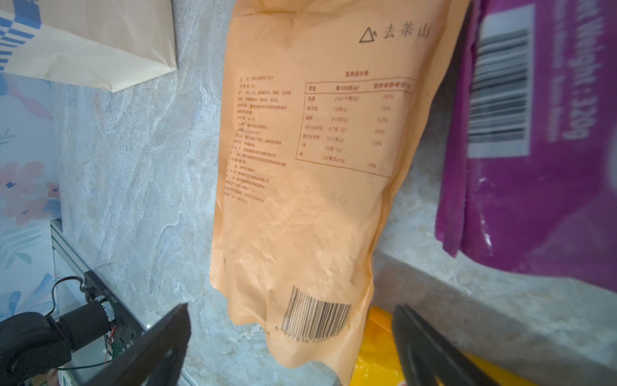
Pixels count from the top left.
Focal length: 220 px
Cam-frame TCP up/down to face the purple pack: up
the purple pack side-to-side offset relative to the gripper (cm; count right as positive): 9
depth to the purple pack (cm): 8
